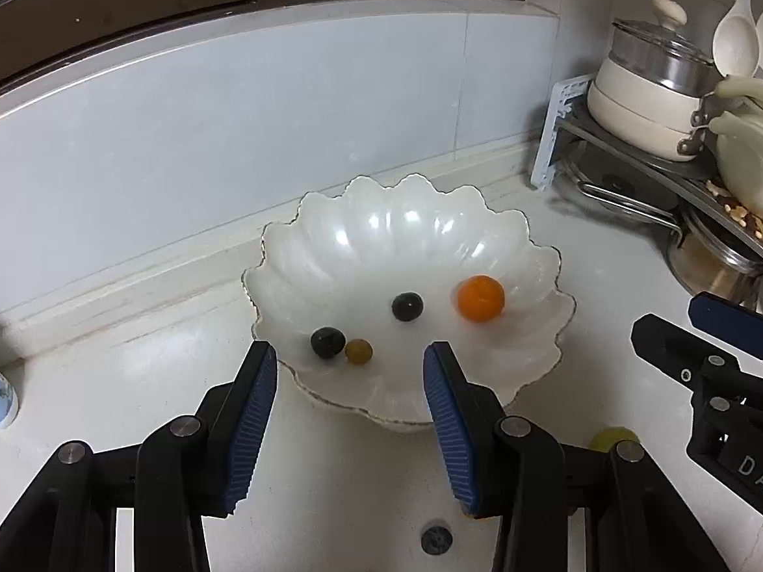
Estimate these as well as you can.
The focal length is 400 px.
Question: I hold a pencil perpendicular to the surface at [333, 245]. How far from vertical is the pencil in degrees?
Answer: 46 deg

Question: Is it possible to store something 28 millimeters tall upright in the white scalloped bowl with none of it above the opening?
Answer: yes

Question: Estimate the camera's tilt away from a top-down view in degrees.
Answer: 42 deg

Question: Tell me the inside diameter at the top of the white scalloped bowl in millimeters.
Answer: 263 millimeters

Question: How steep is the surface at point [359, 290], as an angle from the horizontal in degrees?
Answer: 2 deg

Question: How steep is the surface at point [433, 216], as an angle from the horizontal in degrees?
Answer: 46 deg

